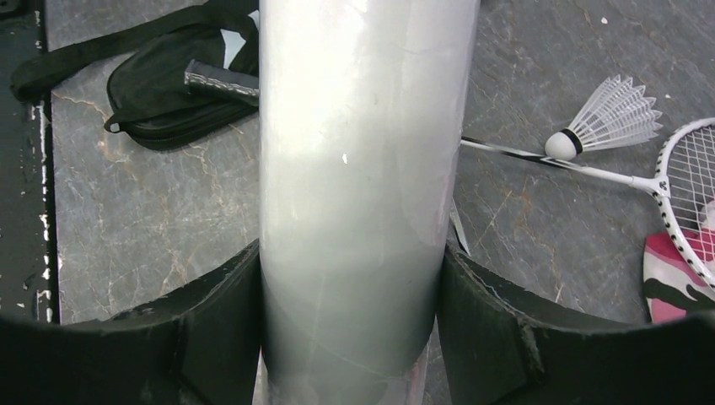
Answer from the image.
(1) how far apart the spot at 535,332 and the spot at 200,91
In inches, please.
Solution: Measured point to point, the spot at 535,332 and the spot at 200,91 are 13.0 inches apart.
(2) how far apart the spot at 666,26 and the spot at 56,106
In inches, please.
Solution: Measured point to point, the spot at 666,26 and the spot at 56,106 are 23.9 inches apart.
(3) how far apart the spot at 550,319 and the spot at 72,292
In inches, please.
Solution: Measured point to point, the spot at 550,319 and the spot at 72,292 are 14.1 inches apart.
